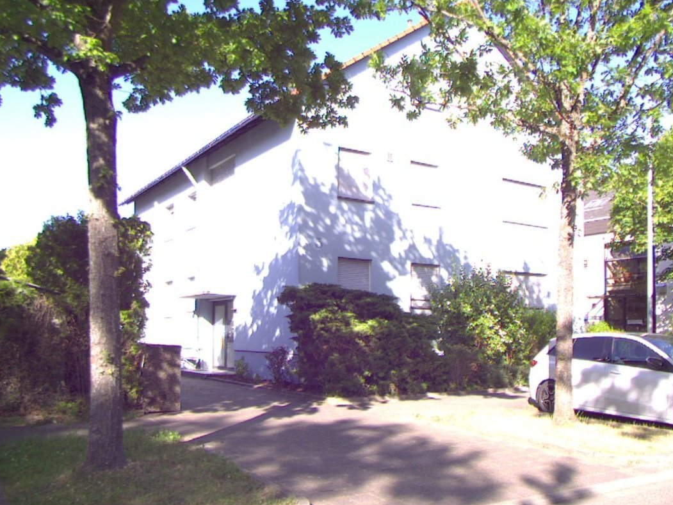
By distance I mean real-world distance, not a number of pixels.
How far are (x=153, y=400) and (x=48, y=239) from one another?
3.32m

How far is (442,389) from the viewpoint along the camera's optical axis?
45.9 feet

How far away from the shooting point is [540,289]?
20.6 meters

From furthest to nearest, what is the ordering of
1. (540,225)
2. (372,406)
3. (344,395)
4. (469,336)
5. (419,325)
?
(540,225)
(469,336)
(419,325)
(344,395)
(372,406)

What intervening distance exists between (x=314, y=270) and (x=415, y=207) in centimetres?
382

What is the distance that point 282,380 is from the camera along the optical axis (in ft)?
49.2

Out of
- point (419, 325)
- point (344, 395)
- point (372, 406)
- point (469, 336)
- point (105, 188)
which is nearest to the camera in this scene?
point (105, 188)

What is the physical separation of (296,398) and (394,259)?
5.97m

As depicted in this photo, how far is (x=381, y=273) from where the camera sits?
55.6 feet

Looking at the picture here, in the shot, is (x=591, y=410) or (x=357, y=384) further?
(x=357, y=384)

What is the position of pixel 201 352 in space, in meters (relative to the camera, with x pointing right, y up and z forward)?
(-4.41, -3.13, 20.17)

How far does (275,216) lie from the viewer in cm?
1642

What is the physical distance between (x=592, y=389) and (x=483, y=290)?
5681 mm

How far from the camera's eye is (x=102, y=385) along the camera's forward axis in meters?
6.11

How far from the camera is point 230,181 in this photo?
757 inches

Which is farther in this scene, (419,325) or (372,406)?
(419,325)

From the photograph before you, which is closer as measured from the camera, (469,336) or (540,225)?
(469,336)

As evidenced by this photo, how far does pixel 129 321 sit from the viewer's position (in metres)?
10.2

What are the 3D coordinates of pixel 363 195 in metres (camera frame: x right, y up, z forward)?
(0.70, 1.44, 16.94)

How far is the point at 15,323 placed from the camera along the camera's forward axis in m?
9.57

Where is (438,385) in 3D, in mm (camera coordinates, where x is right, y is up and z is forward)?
(2258, -2841, 13965)

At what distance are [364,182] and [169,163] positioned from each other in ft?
25.3

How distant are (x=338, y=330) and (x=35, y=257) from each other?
6.02m
